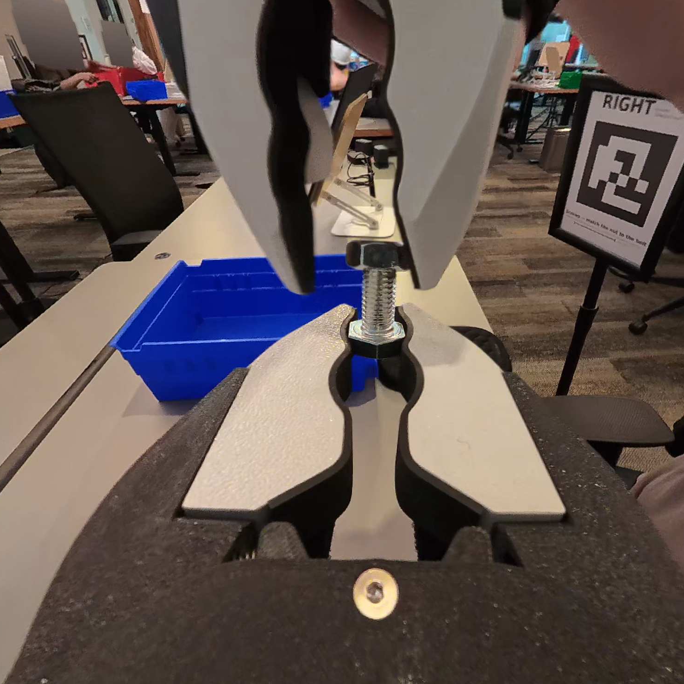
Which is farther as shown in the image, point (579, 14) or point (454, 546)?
point (579, 14)

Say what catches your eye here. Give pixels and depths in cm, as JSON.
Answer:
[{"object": "bolt", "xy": [379, 297], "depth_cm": 10.3}, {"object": "worktop", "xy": [55, 369], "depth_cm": 57.8}]

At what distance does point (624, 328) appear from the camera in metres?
1.624

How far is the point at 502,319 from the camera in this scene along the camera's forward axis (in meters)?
1.768

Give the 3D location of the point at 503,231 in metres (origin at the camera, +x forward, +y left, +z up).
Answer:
(2.597, -1.209, 0.820)

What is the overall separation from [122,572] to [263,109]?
0.312 feet

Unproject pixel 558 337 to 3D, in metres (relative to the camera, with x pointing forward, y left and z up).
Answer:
(1.618, -1.011, 0.025)

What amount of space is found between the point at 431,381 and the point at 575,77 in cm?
491.3

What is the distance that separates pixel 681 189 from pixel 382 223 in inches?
25.90

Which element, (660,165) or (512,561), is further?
(660,165)

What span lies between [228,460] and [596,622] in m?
0.062

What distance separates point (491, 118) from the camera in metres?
0.073

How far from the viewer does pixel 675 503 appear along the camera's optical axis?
35.6 centimetres

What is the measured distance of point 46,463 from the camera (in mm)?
448

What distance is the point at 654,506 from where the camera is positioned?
0.379 metres

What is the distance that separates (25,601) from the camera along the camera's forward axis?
13.35 inches

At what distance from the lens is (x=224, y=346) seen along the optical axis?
431 millimetres

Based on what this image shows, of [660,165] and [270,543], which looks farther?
[660,165]
